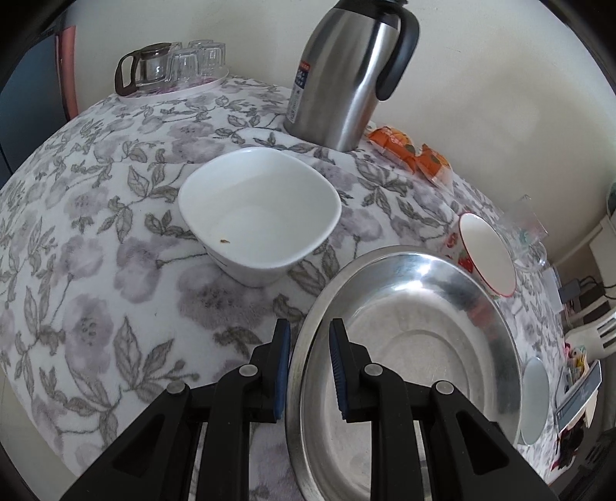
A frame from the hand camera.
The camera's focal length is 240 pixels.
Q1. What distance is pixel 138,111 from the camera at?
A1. 11.0 inches

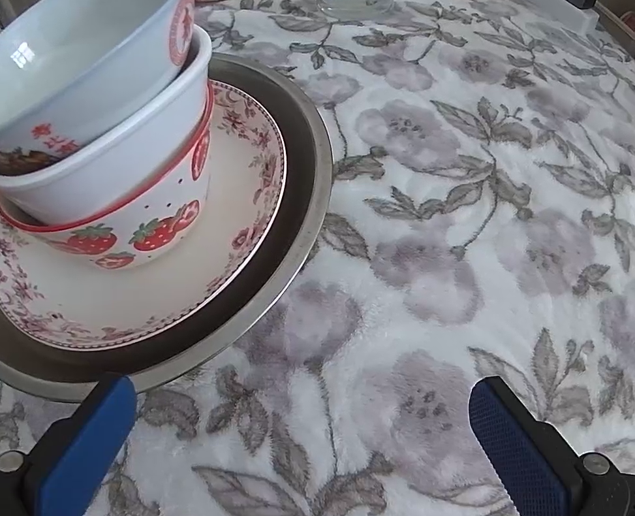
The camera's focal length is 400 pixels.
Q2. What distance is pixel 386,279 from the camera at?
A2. 8.4 inches

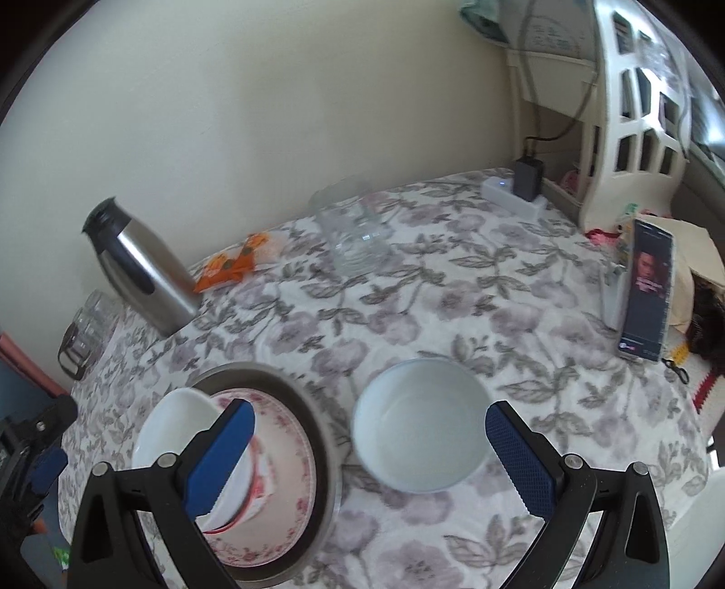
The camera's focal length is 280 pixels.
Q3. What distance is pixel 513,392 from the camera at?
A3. 9.5 inches

